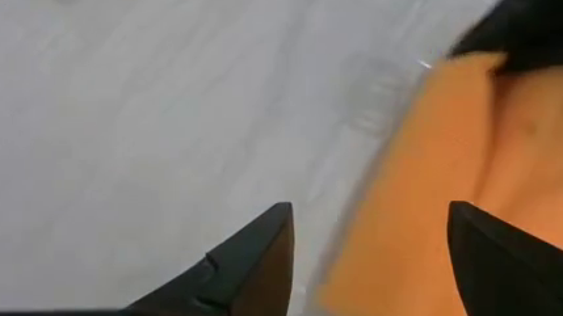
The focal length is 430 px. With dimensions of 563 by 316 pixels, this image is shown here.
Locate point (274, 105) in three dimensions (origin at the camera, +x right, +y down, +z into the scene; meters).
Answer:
(-0.002, -0.024, 0.193)

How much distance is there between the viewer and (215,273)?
0.069 meters

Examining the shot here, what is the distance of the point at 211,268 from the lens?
0.071m

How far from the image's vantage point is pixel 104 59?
18.9cm

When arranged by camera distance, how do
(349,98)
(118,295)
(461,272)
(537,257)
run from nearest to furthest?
1. (537,257)
2. (461,272)
3. (118,295)
4. (349,98)

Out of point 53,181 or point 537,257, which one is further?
point 53,181

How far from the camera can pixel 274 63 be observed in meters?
0.200

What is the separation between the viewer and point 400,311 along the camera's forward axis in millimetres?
161

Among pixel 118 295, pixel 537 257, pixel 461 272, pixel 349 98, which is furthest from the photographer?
pixel 349 98

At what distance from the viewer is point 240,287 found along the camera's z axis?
0.070 metres

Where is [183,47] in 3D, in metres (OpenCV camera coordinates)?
(-0.044, -0.050, 0.197)

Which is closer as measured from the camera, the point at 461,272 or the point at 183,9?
the point at 461,272

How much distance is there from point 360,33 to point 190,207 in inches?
4.75

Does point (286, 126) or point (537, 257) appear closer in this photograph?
point (537, 257)

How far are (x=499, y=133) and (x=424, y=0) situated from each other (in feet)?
0.286

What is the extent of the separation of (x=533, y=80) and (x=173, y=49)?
18.1 cm

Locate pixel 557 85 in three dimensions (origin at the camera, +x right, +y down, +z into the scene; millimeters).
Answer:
(147, -38, 210)

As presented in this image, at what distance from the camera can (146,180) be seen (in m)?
0.174

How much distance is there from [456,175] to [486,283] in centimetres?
10.4

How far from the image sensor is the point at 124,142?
7.00 inches

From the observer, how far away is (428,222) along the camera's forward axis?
0.563ft

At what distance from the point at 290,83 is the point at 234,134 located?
0.121 ft
